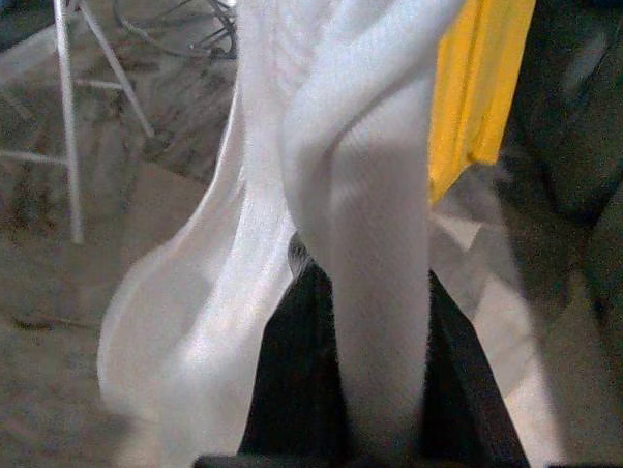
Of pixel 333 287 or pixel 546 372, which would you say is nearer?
pixel 333 287

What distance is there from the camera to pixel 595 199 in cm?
89.2

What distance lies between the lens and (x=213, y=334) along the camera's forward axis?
113mm

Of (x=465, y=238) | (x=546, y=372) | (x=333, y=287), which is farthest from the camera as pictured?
(x=465, y=238)

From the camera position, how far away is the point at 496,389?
6.1 cm

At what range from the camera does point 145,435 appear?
0.716 metres

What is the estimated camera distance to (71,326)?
0.852 meters

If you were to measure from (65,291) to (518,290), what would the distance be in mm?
959

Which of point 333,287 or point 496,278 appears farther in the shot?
point 496,278

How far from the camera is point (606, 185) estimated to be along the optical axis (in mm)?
856

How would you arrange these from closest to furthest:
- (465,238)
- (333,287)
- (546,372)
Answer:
1. (333,287)
2. (546,372)
3. (465,238)

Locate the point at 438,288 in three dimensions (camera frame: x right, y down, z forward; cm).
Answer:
(2.4, 1.0, 7.8)

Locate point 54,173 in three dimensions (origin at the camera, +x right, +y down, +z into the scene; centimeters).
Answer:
(-65.4, -15.4, 108.0)

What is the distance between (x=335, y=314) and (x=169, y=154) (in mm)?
1178

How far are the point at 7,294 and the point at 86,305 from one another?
0.168 m

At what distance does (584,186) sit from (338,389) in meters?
1.054

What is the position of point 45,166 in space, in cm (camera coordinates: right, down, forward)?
(-69.0, -17.6, 110.0)

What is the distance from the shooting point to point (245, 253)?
12.8cm

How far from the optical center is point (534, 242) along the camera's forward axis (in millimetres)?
980

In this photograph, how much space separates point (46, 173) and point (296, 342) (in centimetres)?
122.9

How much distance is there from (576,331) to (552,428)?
0.211 m

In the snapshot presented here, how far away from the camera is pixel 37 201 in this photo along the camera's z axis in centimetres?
101.8

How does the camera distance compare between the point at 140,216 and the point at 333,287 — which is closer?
the point at 333,287
